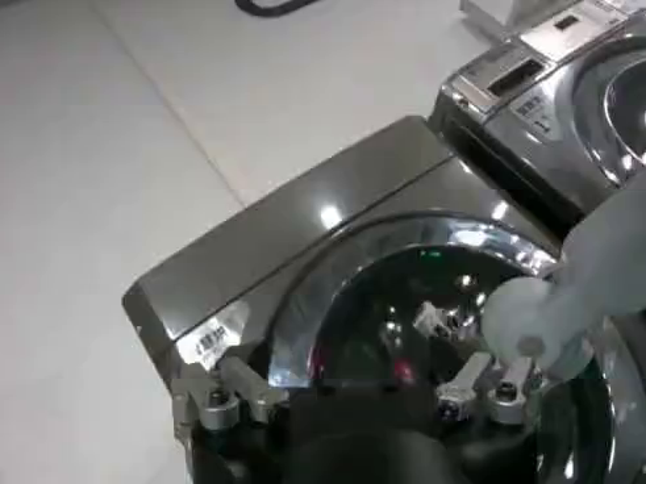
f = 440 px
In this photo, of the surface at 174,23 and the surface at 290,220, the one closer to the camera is the surface at 290,220.
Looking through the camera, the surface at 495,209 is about 0.8 m away.
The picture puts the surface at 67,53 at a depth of 2.3 m.
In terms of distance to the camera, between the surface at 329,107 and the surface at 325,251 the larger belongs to the surface at 329,107.
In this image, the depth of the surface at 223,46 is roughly 2.3 m.
